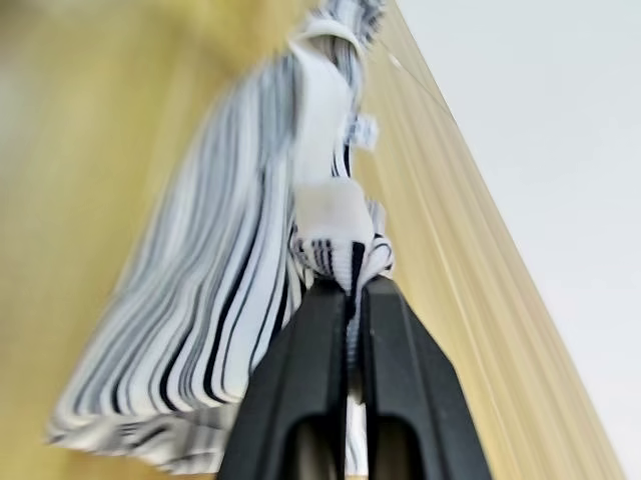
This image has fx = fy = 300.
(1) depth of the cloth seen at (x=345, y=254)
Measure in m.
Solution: Around 0.081 meters.
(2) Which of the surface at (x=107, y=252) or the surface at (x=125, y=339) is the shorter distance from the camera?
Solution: The surface at (x=125, y=339).
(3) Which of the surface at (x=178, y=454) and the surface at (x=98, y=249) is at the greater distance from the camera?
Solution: The surface at (x=98, y=249).
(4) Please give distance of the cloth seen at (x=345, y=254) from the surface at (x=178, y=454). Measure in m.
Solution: Around 0.155 meters.
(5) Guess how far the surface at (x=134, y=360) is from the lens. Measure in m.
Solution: Around 0.143 meters.
